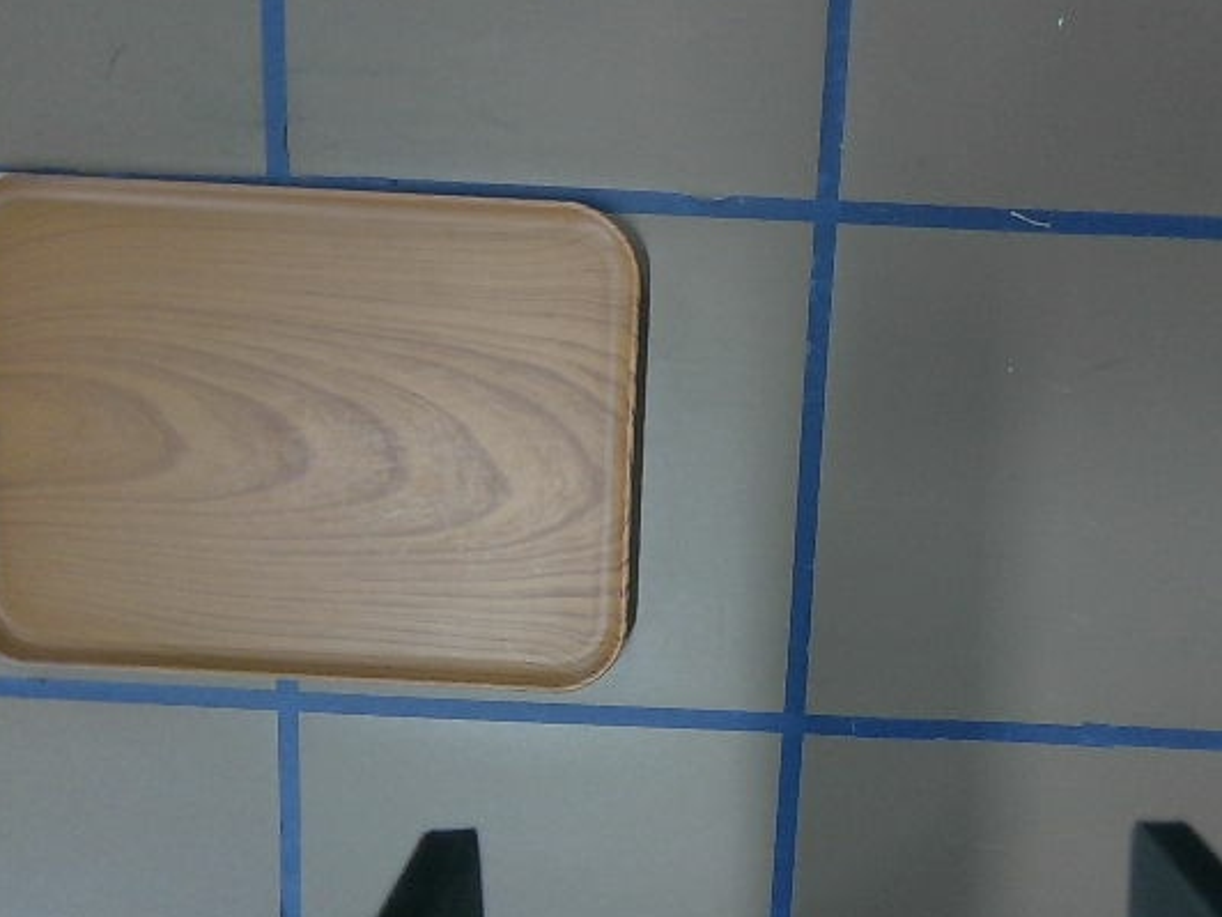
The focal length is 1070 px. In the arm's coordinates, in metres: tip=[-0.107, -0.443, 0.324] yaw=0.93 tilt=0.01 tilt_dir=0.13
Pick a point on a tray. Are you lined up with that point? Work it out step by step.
Tray: at (299, 430)
Going straight down, the gripper lands at: (743, 506)
Gap right in the picture ≈ -0.203 m
Gap up in the picture ≈ 0.040 m
Picture right, in the arm's axes = (cos(yaw), sin(yaw)) = (cos(0.93), sin(0.93)) = (0.598, 0.802)
Picture up, in the arm's axes = (-sin(yaw), cos(yaw)) = (-0.802, 0.598)
Move = gap right * picture right + gap up * picture up = -0.203 * (0.598, 0.802) + 0.040 * (-0.802, 0.598) = (-0.153, -0.139) m
New position = tip + move = (-0.107, -0.443) + (-0.153, -0.139) = (-0.260, -0.582) m
Distance to move = sqrt((-0.153)^2 + (-0.139)^2) = 0.207 m
Lined up (within 0.02 m)? 0.207 >= 0.02, so no
